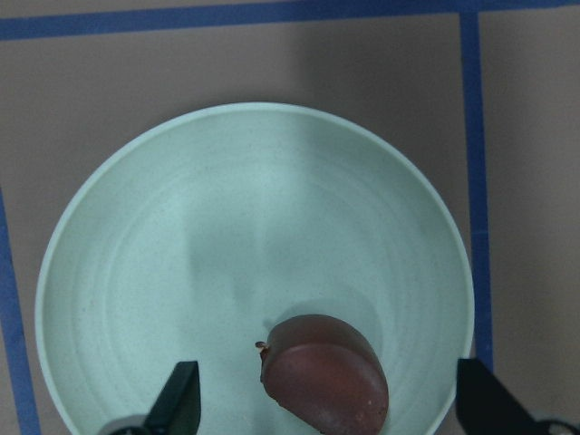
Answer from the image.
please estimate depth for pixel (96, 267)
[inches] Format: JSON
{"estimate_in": 7.8}
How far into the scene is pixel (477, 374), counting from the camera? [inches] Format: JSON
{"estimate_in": 5.2}
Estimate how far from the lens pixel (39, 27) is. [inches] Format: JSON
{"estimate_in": 7.7}
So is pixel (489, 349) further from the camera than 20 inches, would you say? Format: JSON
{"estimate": false}
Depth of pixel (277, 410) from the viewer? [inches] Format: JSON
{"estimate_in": 8.6}
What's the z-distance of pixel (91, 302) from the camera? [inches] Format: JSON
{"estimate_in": 7.9}
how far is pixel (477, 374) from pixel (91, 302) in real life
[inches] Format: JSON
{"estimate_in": 6.6}
